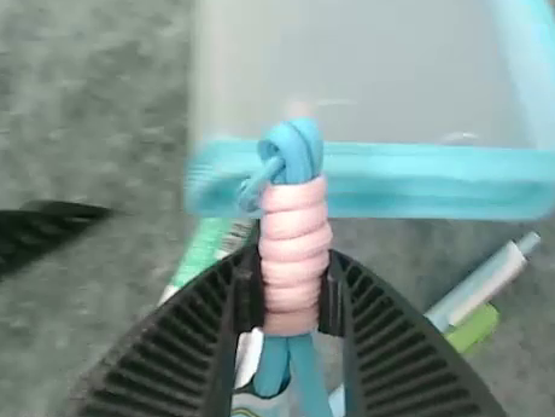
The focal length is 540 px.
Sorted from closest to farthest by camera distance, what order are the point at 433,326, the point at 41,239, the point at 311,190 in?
the point at 433,326
the point at 311,190
the point at 41,239

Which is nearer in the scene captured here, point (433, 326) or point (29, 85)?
point (433, 326)

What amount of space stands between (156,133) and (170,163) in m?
0.014

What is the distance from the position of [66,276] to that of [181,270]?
1.95 inches

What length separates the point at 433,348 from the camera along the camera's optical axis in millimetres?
97

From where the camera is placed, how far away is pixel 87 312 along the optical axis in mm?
236

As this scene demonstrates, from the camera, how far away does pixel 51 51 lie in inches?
9.37

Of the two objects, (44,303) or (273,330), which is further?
(44,303)

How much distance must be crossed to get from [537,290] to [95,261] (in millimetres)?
196

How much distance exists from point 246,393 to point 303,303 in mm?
27

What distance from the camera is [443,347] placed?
0.317 feet

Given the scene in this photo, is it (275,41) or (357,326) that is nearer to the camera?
(357,326)

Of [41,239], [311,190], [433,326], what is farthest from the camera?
[41,239]

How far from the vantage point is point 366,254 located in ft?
0.791

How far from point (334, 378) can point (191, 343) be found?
14.3 centimetres

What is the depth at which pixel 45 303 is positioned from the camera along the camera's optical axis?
0.772 feet

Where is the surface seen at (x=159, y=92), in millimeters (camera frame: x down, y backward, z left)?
(-50, -239, 51)

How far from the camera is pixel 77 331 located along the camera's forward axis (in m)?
0.236

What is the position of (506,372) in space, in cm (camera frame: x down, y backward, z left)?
(7.4, -24.3, -10.3)

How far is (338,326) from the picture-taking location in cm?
11.9

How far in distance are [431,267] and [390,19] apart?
11.6cm

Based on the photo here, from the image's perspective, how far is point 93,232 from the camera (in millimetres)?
237

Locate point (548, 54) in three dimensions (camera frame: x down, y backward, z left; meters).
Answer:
(-0.070, -0.237, -0.124)
